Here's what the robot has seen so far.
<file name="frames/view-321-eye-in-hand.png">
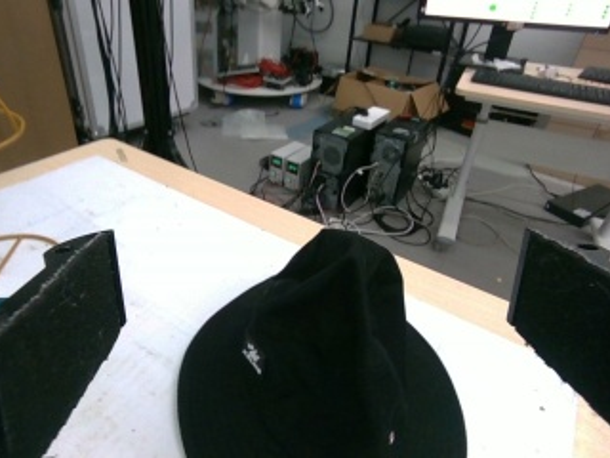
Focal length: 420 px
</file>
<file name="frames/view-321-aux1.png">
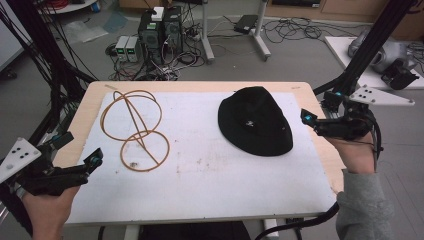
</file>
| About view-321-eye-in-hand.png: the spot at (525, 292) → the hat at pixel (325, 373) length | 8.7 inches |
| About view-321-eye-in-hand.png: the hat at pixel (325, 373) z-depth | 11.5 inches |
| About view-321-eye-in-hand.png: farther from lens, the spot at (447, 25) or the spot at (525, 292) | the spot at (447, 25) |
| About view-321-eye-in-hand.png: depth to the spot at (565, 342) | 3.3 inches |
